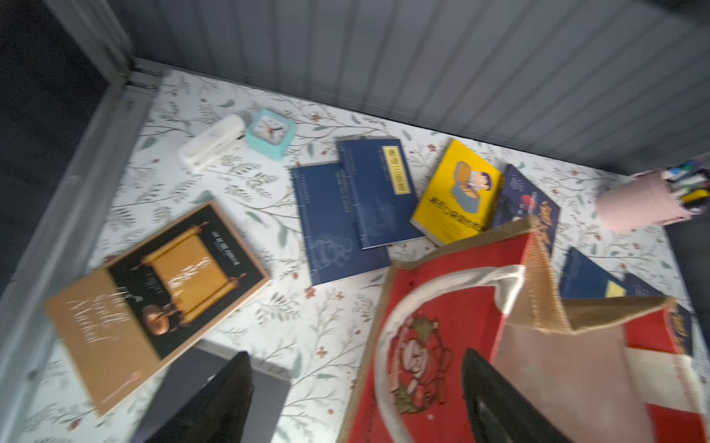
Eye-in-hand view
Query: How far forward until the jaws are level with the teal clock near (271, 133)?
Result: 35.5 cm
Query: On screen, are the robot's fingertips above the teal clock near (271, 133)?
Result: No
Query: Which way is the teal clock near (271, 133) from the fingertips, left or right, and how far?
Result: Left by 13.4 cm
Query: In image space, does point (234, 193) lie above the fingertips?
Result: Yes
